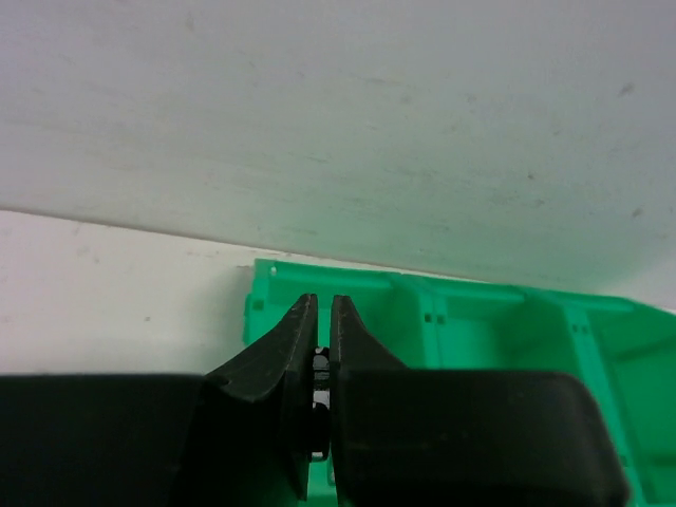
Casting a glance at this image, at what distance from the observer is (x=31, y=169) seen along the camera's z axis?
278 mm

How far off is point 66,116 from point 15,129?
38 mm

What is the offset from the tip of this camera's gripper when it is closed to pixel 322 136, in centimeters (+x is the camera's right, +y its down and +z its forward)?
(-0.5, -9.1, 10.1)

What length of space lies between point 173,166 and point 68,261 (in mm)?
107

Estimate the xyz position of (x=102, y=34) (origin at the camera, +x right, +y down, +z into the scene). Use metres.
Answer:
(-0.115, -0.108, 0.196)

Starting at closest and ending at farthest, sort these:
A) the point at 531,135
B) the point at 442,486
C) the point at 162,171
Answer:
the point at 442,486, the point at 531,135, the point at 162,171

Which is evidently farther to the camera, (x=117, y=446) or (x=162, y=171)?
(x=162, y=171)

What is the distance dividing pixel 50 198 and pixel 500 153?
0.319 m

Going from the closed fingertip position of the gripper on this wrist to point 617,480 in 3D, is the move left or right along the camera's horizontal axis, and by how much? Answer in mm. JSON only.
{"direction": "right", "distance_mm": 26}

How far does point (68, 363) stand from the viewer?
0.263 m

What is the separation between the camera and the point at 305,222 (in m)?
0.325

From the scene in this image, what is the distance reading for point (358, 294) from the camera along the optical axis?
30.8 cm

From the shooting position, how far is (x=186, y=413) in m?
0.036

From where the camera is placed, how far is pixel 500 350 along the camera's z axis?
1.173ft

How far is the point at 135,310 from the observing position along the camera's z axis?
29.0 centimetres

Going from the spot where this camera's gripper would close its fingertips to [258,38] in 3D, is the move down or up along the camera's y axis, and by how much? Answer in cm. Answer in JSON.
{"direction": "up", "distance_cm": 12.3}

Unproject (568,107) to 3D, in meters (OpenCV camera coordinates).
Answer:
(0.128, -0.086, 0.230)

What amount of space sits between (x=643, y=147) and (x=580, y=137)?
0.044m

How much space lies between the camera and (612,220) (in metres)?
0.319

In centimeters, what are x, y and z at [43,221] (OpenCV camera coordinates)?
(-21.9, -2.8, 30.0)

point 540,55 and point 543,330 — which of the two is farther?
point 543,330

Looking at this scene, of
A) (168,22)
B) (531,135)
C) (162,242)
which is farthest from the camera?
(162,242)

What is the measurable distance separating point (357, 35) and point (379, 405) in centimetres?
20.1

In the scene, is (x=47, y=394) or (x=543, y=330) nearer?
(x=47, y=394)

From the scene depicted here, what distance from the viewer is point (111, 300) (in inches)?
11.36

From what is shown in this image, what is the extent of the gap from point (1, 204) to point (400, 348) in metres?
0.310

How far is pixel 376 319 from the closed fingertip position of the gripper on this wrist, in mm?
187
